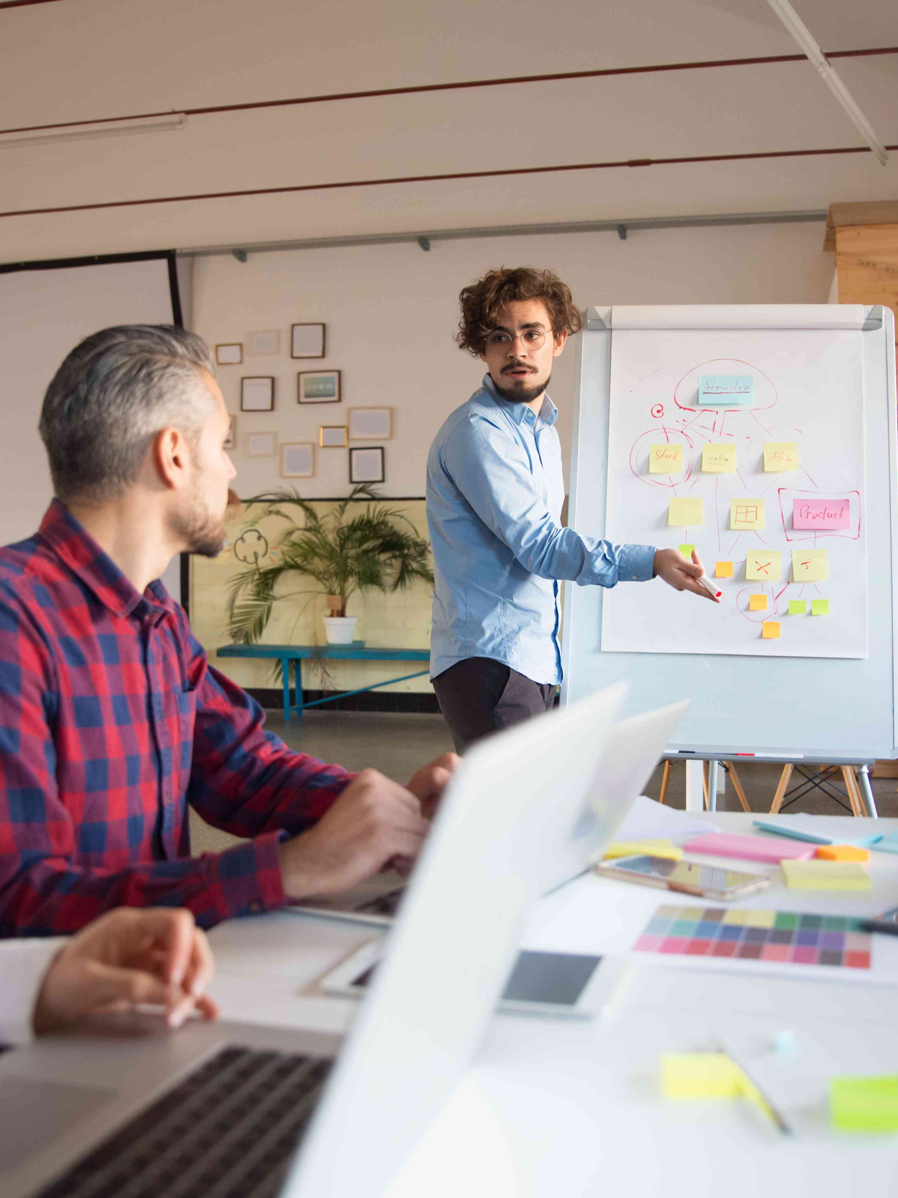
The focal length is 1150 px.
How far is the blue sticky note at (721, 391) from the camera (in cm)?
297.3
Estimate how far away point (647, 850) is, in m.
1.37
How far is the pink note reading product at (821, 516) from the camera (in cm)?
288.5
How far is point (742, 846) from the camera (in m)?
1.40
